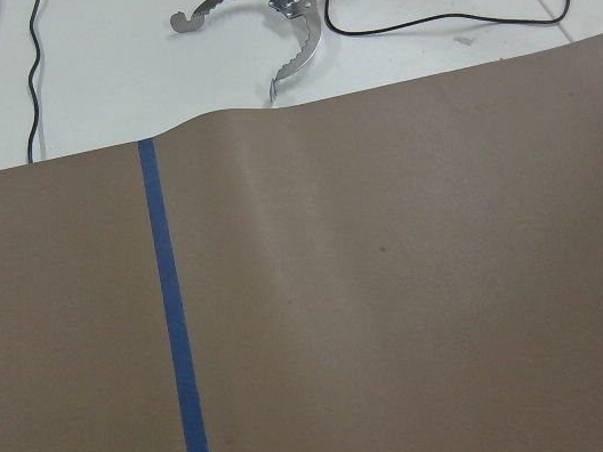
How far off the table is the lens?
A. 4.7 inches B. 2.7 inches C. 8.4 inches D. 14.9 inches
D
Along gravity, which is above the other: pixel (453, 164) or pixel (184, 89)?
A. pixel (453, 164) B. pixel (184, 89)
A
